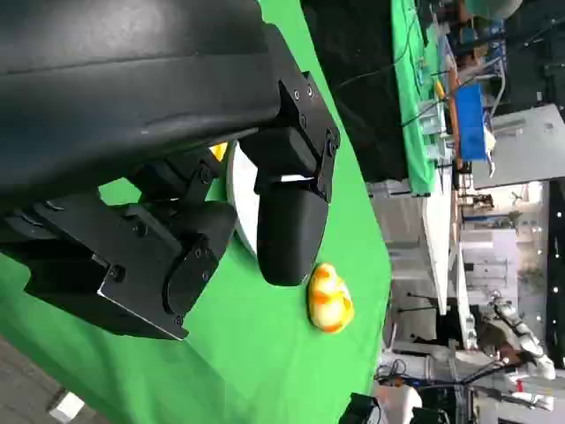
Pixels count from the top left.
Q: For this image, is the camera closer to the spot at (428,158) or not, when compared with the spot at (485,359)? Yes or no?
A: yes
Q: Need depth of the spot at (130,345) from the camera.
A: 26.2 cm
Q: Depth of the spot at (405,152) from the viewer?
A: 107.8 cm
